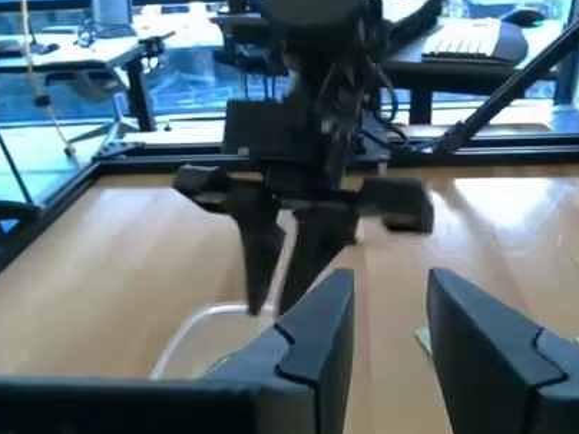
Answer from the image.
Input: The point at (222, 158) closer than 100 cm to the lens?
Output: yep
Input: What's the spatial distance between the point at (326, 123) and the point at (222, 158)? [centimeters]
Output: 44.2 cm
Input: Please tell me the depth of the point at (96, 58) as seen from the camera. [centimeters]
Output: 194.3 cm
